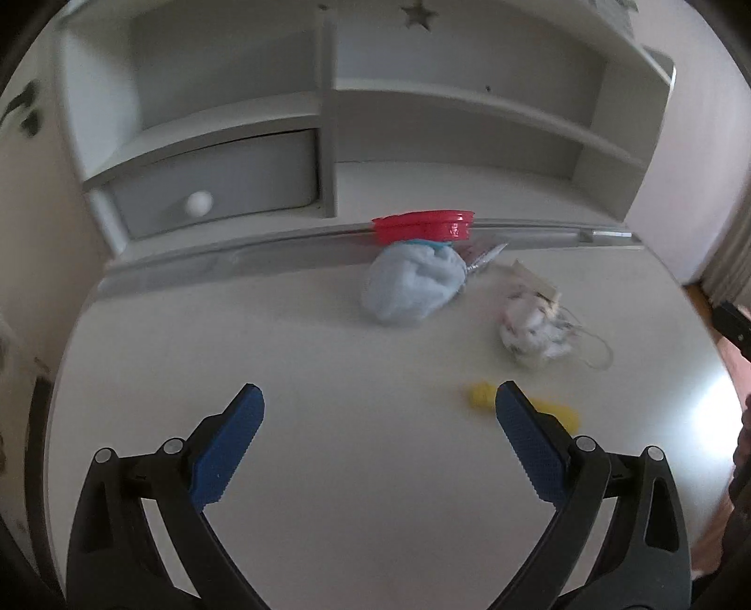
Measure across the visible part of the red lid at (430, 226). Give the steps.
Real span ~ 7.4 cm
Edges: (373, 230), (471, 224)
Span in pixels = sqrt((471 - 373)**2 + (230 - 224)**2) = 98 px
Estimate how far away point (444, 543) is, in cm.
10.7
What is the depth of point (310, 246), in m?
0.243
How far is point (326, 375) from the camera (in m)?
0.168
